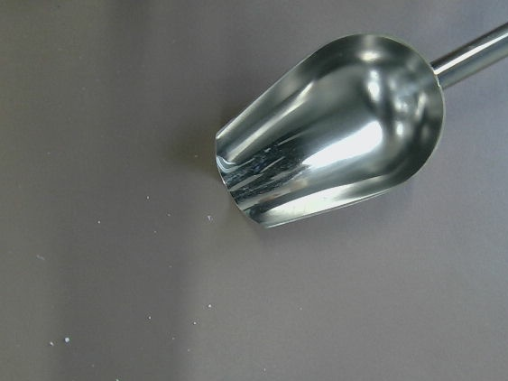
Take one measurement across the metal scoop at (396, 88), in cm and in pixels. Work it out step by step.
Actual size: about 8.3 cm
Edge pixels: (359, 34), (435, 145)
Size in pixels = sqrt((435 - 359)^2 + (145 - 34)^2) = 135 px
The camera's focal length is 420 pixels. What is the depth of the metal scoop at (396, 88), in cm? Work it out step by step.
Distance from the camera = focal length * actual size / size in pixels = 420 * 8.3 / 135 = 25.8 cm
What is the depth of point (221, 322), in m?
0.299
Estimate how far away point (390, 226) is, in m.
0.300
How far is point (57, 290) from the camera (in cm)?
29.0
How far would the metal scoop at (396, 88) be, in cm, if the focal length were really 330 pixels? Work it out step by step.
Distance from the camera = focal length * actual size / size in pixels = 330 * 8.3 / 135 = 20.3 cm
